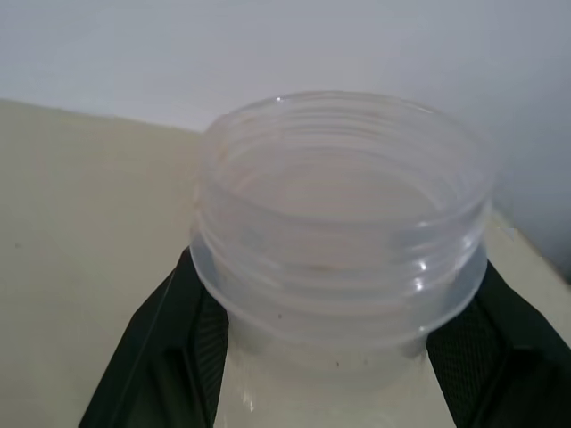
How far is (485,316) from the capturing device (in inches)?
2.69

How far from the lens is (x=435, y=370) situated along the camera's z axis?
8.2cm

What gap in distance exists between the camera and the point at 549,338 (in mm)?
64

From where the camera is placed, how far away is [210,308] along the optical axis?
7.1cm

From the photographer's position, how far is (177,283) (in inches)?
2.60
